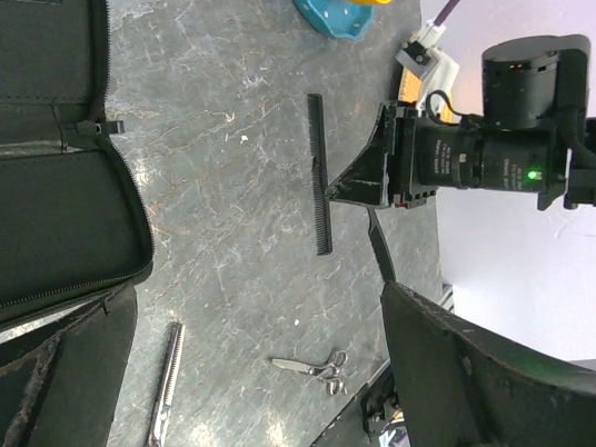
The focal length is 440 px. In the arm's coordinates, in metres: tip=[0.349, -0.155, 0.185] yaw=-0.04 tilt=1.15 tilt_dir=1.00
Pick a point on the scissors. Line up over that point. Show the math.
Scissors: at (159, 426)
Spot straight below the gripper: (62, 274)
Error right in the picture ~ 0.088 m
Error up in the picture ~ -0.122 m
Picture right, in the arm's axes = (cos(yaw), sin(yaw)) = (cos(-0.04), sin(-0.04)) = (0.999, -0.040)
Picture up, in the arm's axes = (-sin(yaw), cos(yaw)) = (0.040, 0.999)
Move = error right * picture right + error up * picture up = 0.088 * (0.999, -0.040) + (-0.122) * (0.040, 0.999) = (0.083, -0.125) m
Target = tip + move = (0.349, -0.155) + (0.083, -0.125) = (0.432, -0.280) m
Distance to move = sqrt(0.083**2 + (-0.125)**2) = 0.150 m
Lined up before moving (within 0.02 m)? 0.150 >= 0.02, so no
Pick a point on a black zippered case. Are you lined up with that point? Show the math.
Black zippered case: at (26, 226)
Spot straight below the gripper: (62, 274)
Error right in the picture ~ -0.018 m
Error up in the picture ~ 0.027 m
Picture right, in the arm's axes = (cos(yaw), sin(yaw)) = (cos(-0.04), sin(-0.04)) = (0.999, -0.040)
Picture up, in the arm's axes = (-sin(yaw), cos(yaw)) = (0.040, 0.999)
Move = error right * picture right + error up * picture up = -0.018 * (0.999, -0.040) + 0.027 * (0.040, 0.999) = (-0.017, 0.028) m
Target = tip + move = (0.349, -0.155) + (-0.017, 0.028) = (0.332, -0.127) m
Distance to move = sqrt((-0.017)**2 + 0.028**2) = 0.033 m
Lined up (within 0.02 m)? 0.033 >= 0.02, so no
